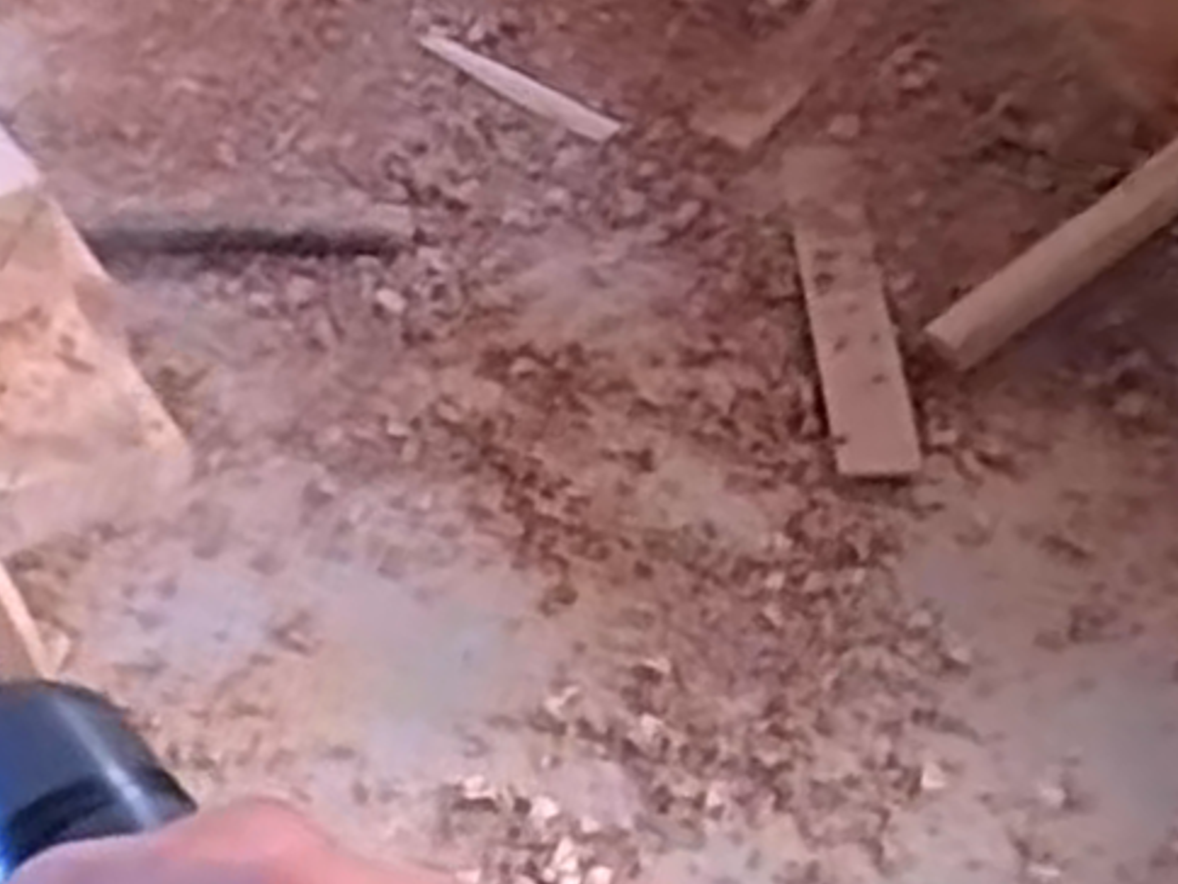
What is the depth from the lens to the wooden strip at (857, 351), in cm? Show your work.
Edge pixels: (835, 233), (881, 478)
True size parallel to the image plane ≈ 17.5 cm
Apparent size = √((881 − 835)² + (478 − 233)²) = 249 px
Focal length ≈ 1940 px
Depth = focal length × true size ÷ apparent size = 1940 × 17.5 ÷ 249 = 136.3 cm
